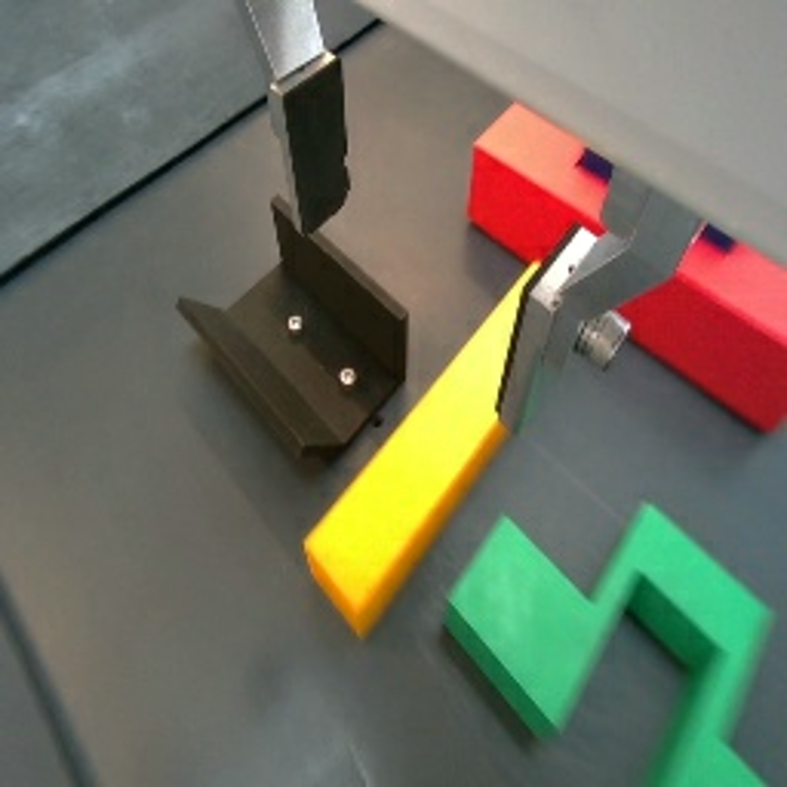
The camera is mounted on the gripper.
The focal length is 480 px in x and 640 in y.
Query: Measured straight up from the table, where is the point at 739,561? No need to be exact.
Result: Measured up from the table, the point at 739,561 is at 0 centimeters.
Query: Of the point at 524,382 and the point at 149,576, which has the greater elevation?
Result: The one that's higher is the point at 524,382.
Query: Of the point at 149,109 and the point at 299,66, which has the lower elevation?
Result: Of the point at 149,109 and the point at 299,66, the point at 149,109 is lower.
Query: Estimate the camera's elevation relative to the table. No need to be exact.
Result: The camera is 26 centimeters above the table.
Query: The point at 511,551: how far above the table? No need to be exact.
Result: Measured up from the table, the point at 511,551 is at 3 centimeters.
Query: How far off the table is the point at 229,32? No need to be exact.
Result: Measured up from the table, the point at 229,32 is at 4 centimeters.
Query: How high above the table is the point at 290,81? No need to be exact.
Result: Relative to the table, the height of the point at 290,81 is 18 centimeters.
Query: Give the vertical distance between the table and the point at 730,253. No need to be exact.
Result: Measured up from the table, the point at 730,253 is at 5 centimeters.
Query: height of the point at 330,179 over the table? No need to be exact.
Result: Measured up from the table, the point at 330,179 is at 15 centimeters.
